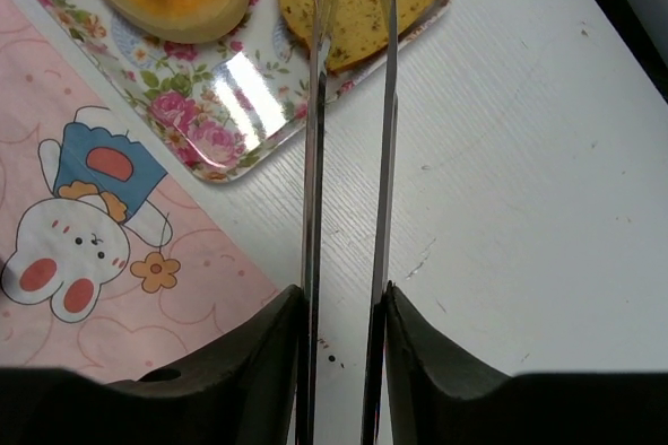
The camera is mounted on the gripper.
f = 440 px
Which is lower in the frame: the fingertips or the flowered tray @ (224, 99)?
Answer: the fingertips
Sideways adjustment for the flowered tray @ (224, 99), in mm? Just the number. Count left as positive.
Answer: +82
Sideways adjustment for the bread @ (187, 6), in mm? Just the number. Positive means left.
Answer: +90
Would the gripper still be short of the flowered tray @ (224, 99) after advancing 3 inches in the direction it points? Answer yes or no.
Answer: yes
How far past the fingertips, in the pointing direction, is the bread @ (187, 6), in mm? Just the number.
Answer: 169
